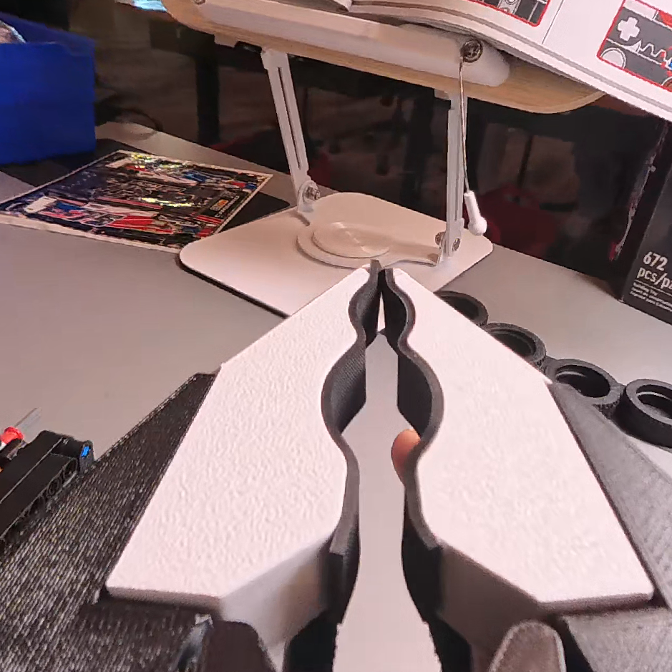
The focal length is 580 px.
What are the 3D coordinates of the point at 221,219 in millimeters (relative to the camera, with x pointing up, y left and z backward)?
(98, 93, -490)

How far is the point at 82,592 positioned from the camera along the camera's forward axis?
0.067m

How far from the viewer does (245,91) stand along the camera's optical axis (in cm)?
427.0

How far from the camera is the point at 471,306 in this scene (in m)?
0.359

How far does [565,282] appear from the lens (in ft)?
1.468

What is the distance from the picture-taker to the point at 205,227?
0.472 m

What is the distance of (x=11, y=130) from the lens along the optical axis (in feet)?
1.736

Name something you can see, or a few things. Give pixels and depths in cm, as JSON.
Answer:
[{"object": "white stand", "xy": [340, 240], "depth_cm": 44.6}, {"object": "grey table", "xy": [86, 351], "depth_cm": 32.4}, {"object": "sticker sheet", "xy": [132, 195], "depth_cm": 51.4}]

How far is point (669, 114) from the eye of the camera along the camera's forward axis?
0.848 feet

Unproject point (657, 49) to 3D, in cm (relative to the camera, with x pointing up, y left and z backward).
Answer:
(13.6, -15.3, -25.6)

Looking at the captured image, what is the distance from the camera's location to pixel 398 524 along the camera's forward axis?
23.9 cm
